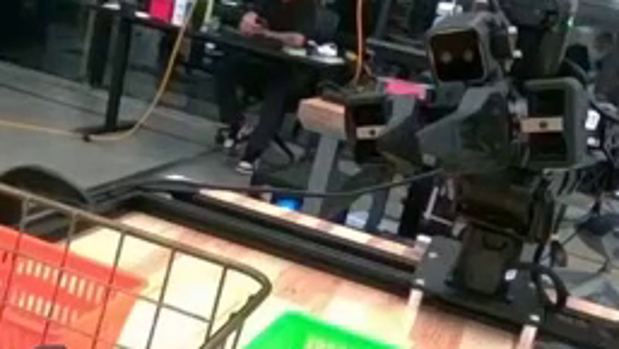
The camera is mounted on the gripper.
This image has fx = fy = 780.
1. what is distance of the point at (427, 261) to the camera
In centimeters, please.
Depth: 78.6 cm.
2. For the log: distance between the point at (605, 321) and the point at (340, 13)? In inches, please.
That's roughly 119.3 in.
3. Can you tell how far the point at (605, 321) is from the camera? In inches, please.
Somewhere near 31.0 in.
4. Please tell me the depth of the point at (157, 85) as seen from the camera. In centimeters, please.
The camera is 407.9 cm from the point at (157, 85).
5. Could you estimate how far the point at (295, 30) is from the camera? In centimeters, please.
Maybe 351.9 cm.
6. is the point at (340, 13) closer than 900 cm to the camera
Yes.
